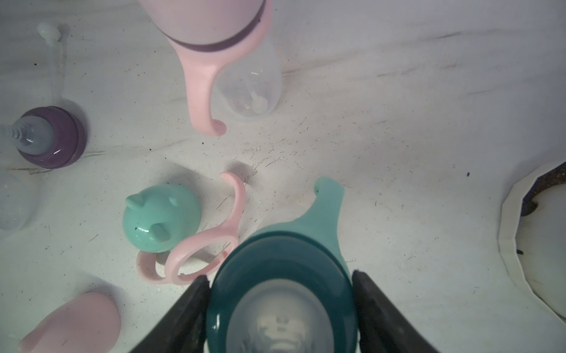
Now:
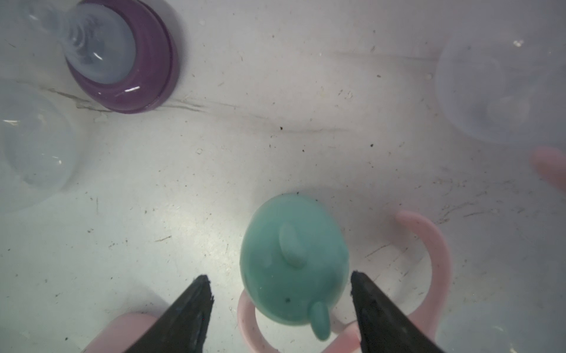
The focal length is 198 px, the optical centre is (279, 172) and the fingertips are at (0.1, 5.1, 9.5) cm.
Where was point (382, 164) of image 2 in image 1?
[211, 152]
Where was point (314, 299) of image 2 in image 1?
[154, 224]
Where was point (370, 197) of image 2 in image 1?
[209, 172]
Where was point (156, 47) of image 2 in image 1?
[66, 127]
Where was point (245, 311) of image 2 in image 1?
[140, 259]
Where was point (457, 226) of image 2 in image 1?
[263, 173]
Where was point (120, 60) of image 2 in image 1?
[45, 139]
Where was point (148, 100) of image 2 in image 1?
[68, 156]
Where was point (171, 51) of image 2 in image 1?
[76, 126]
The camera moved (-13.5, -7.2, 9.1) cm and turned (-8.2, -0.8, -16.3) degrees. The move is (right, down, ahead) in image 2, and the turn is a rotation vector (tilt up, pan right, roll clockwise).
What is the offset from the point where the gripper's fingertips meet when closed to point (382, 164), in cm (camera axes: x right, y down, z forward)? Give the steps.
Same point in image 1: (211, 152)
Lens distortion: small
Without the rotation = (211, 152) rotated by (8.2, 0.8, 16.3) degrees = (225, 105)
Parallax in x = 225 - 382 = -157 px
Pixels from centre = 225 - 279 = -54 px
Depth = (focal length × move right - pixels from centre × move ahead) / parallax = (198 × (-13.5) - (-54) × 9.1) / (-157) = (-2673 - (-491.4)) / (-157) = -2181.6 / (-157) = 13.9 cm
Right of the camera = (x - centre x) × depth / focal length = (382 - 279) × 13.9 / 198 = 7.2 cm
Down from the camera = (y - centre y) × depth / focal length = (164 - 172) × 13.9 / 198 = -0.6 cm
Offset = (right, down, depth) - fingertips = (7.2, -0.6, 13.9) - (0.1, 5.1, 9.5) = (7.1, -5.7, 4.4) cm
Is that point where the fingertips would close? no
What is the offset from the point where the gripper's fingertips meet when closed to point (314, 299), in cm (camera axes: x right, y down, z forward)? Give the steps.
Same point in image 1: (154, 224)
Lens distortion: small
Without the rotation = (154, 224) rotated by (8.2, 0.8, 16.3) degrees = (154, 159)
Parallax in x = 154 - 314 = -160 px
Pixels from centre = 154 - 279 = -125 px
Depth = (focal length × move right - pixels from centre × move ahead) / parallax = (198 × (-13.5) - (-125) × 9.1) / (-160) = (-2673 - (-1137.5)) / (-160) = -1535.5 / (-160) = 9.6 cm
Right of the camera ≈ 1.7 cm
Down from the camera ≈ 5.7 cm
Offset = (right, down, depth) - fingertips = (1.7, 5.7, 9.6) - (0.1, 5.1, 9.5) = (1.6, 0.6, 0.1) cm
Is that point where the fingertips would close? yes
